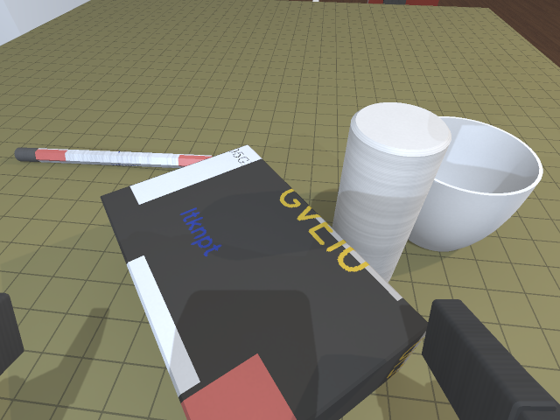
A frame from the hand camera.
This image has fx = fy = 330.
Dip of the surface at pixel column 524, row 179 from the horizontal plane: 88°
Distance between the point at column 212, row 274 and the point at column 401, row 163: 6.6 cm
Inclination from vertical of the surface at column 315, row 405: 89°
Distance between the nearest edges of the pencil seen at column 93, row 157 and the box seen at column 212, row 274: 2.8 cm
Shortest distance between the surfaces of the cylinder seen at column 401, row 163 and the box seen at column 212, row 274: 0.5 cm
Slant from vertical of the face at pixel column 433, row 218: 6°
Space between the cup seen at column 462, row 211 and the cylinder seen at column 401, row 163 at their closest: 0.6 cm
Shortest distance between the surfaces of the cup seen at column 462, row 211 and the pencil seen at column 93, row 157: 8.8 cm
